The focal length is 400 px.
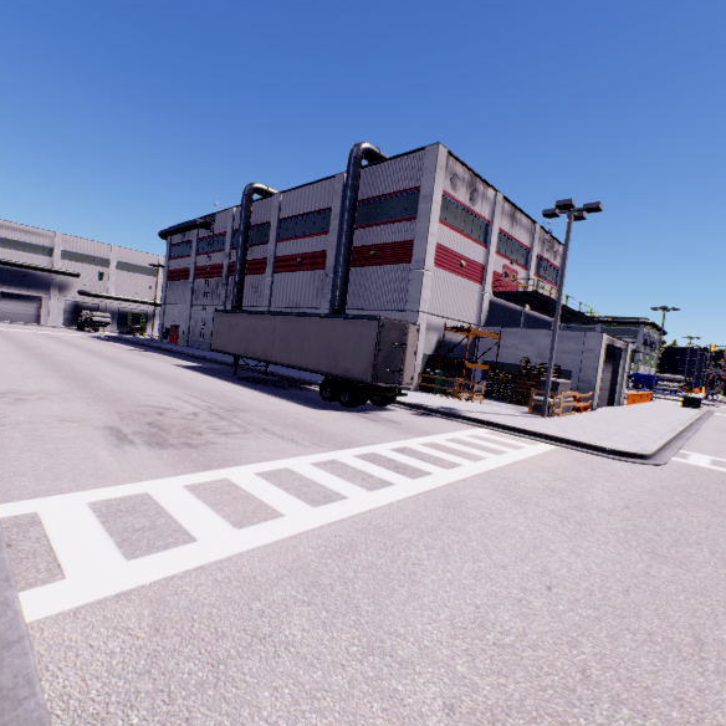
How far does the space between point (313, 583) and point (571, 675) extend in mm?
2596

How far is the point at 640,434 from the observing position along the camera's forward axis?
17.6m

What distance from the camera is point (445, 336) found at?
2714cm

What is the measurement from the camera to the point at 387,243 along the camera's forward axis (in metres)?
26.3

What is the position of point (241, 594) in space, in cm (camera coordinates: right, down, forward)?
(-128, 243, 415)

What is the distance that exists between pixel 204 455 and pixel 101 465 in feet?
6.27

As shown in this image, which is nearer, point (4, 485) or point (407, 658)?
point (407, 658)

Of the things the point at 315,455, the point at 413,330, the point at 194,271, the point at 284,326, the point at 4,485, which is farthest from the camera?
the point at 194,271

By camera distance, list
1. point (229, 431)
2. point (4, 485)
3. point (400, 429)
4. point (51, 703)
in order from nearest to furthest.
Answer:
point (51, 703) < point (4, 485) < point (229, 431) < point (400, 429)

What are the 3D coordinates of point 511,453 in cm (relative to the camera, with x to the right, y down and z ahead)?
(449, 272, 1226)

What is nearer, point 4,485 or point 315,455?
point 4,485

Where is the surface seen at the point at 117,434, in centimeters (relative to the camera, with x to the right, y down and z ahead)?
(-581, 168, 921)

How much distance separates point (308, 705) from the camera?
9.86ft

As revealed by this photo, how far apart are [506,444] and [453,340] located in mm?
15171

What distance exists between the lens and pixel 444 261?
26001 millimetres

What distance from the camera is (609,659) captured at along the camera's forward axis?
155 inches

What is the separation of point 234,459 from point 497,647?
20.2 ft

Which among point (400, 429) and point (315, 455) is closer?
point (315, 455)

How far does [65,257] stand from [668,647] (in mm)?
81398

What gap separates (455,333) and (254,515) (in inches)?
942

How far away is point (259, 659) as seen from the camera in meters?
3.36

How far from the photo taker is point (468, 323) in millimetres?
29150

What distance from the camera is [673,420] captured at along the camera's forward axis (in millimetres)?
25177
